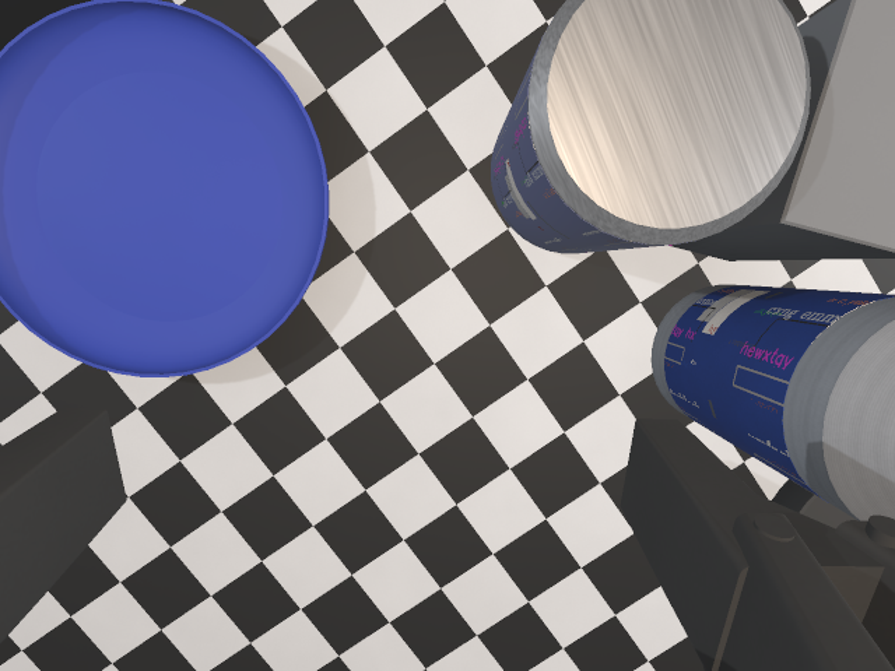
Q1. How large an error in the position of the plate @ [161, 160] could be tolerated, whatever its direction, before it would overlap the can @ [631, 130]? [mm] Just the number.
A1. 72

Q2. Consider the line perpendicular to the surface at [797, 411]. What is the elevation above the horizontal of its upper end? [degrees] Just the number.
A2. 0

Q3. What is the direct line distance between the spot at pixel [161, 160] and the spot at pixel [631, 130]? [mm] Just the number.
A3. 206

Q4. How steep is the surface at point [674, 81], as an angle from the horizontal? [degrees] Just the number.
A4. 0

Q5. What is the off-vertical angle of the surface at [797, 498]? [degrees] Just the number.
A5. 10

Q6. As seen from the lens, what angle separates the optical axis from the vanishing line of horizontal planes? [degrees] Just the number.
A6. 82

